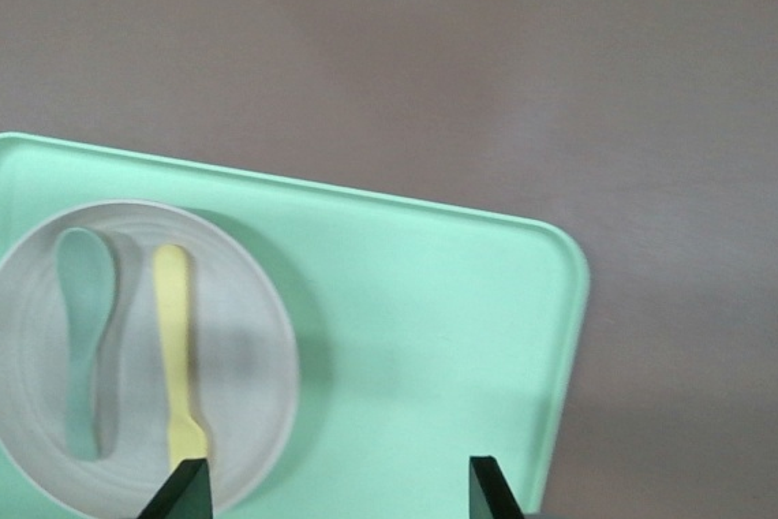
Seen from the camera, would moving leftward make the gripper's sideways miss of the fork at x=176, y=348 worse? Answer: no
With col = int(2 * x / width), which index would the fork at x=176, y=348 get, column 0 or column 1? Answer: column 0
